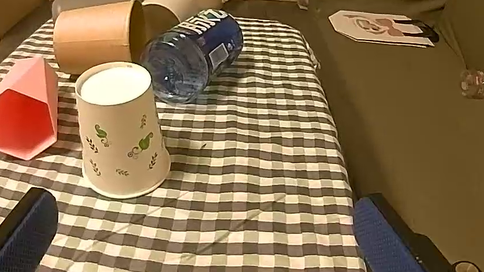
Q: Report the longest visible dimension of the white cup at <125, 159>. Report lengths in mm. Number only.
A: 100
Q: Could a parallel gripper set to 120 millimetres close around the white cup at <125, 159>?
A: yes
Q: Need depth of the bottle at <183, 59> from the camera. Report lengths in mm. Number only.
A: 336
Q: How do the brown paper tub at <90, 36> and the pink box at <19, 111> compare, which is closer to the camera?
A: pink box
